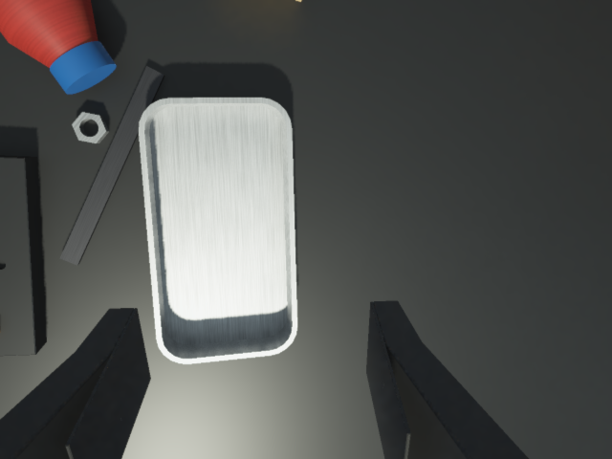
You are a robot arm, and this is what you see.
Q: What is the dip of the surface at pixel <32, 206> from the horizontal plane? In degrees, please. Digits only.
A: 89
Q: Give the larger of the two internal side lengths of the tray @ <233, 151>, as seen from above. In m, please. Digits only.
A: 0.152
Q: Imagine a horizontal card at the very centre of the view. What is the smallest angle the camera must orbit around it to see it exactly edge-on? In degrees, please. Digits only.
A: 75
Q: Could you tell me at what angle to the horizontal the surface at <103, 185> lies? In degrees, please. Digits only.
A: 0
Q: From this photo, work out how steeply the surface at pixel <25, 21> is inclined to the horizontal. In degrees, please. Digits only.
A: 31
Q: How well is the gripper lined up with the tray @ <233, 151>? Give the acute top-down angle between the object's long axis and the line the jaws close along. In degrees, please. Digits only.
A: 90
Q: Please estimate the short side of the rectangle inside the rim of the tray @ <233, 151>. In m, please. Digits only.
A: 0.080
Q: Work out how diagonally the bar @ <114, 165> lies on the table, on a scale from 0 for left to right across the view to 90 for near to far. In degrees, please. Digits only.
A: 63
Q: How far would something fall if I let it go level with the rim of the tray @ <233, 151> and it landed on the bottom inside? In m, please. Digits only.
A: 0.021
